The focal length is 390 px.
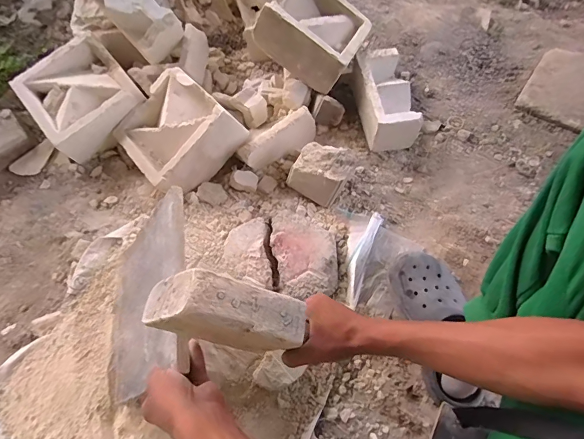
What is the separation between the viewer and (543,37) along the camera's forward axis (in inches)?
38.71

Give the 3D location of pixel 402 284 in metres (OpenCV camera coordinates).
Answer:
(0.194, 0.114, 0.663)

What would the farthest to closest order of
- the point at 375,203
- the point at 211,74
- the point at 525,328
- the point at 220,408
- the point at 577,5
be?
the point at 577,5 → the point at 211,74 → the point at 375,203 → the point at 220,408 → the point at 525,328

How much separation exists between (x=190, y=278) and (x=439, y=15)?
1006 millimetres

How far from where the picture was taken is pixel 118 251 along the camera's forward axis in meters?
0.759

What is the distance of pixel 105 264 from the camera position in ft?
2.461

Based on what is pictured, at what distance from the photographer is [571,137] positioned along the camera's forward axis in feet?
2.623

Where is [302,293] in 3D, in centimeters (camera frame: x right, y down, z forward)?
(2.0, 13.0, 68.2)

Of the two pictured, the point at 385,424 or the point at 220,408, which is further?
the point at 385,424

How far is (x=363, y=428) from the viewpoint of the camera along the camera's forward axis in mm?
633

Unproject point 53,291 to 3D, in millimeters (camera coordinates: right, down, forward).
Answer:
(-445, 136, 770)

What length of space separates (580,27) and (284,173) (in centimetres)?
94.4

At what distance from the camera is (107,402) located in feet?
2.006

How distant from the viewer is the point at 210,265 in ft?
2.366

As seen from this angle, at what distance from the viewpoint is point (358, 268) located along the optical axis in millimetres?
721

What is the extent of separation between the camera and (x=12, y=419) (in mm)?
669

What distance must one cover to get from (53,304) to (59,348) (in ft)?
0.345

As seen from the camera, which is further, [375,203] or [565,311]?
[375,203]

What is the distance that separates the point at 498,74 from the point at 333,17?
1.409ft

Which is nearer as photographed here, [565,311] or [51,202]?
[565,311]

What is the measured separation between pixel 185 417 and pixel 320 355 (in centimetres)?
15.4

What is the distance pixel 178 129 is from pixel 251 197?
7.58 inches

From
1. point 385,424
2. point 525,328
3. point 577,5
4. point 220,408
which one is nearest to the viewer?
point 525,328
